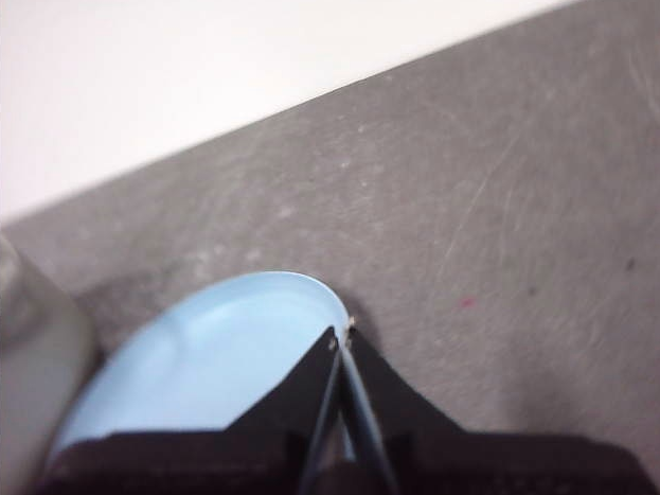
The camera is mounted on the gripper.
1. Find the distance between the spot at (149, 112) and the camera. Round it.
approximately 80 cm
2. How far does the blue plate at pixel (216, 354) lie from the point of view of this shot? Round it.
approximately 34 cm
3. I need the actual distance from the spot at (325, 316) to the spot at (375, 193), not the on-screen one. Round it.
approximately 16 cm
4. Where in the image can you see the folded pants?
no folded pants in this image
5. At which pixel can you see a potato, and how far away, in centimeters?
no potato in view
